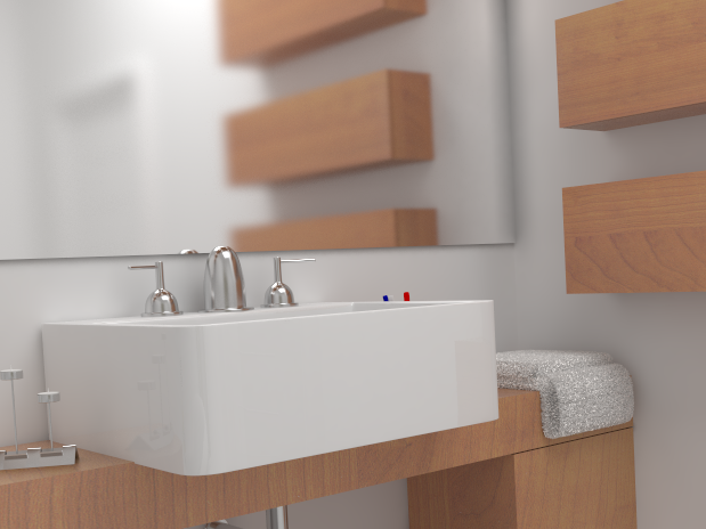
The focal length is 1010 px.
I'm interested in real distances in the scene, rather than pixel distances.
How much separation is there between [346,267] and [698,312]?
798 millimetres

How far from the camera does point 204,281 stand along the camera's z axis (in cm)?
201

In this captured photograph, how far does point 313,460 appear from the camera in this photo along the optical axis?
1799 mm

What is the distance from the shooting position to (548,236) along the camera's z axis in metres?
2.57

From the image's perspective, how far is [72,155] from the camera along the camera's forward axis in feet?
6.29

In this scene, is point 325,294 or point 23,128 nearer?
point 23,128

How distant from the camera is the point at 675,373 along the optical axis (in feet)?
7.50

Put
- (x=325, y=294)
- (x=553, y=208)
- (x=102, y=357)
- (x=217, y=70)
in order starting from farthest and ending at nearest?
1. (x=553, y=208)
2. (x=325, y=294)
3. (x=217, y=70)
4. (x=102, y=357)

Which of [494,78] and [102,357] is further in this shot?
[494,78]

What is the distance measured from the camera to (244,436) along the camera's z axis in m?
1.49

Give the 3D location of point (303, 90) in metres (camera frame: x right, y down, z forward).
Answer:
(-0.11, -0.38, 2.25)

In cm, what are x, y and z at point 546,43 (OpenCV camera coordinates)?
(49, -55, 256)

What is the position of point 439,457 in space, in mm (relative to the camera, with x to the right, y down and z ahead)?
(172, 384, 1989)

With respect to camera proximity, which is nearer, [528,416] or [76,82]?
[76,82]

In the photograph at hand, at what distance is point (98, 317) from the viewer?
1.94 metres

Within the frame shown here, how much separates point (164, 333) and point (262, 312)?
0.53 metres

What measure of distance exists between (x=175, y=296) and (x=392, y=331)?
0.56 m

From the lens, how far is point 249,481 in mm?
1715

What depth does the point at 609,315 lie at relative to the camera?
2.43 meters

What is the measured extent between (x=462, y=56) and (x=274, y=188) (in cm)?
68

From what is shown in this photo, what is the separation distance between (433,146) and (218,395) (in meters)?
1.19

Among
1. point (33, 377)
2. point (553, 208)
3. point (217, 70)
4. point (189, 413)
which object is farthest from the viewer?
point (553, 208)

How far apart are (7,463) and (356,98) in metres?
1.16
